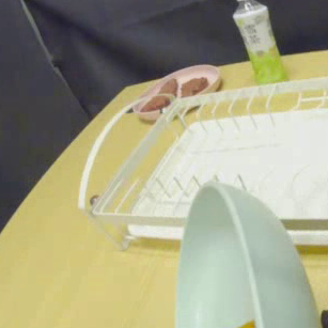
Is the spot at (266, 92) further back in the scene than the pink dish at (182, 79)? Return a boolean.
false
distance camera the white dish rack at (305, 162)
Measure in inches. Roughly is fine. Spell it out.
sixteen inches
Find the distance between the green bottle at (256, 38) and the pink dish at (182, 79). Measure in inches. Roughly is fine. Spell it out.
twelve inches
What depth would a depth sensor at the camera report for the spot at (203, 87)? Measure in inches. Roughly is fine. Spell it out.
thirty inches
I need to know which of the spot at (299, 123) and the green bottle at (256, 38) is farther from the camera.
the green bottle at (256, 38)
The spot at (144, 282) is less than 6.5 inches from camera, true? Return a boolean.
false
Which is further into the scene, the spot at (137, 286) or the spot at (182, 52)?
the spot at (182, 52)
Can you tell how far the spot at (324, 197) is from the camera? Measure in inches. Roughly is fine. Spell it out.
fourteen inches
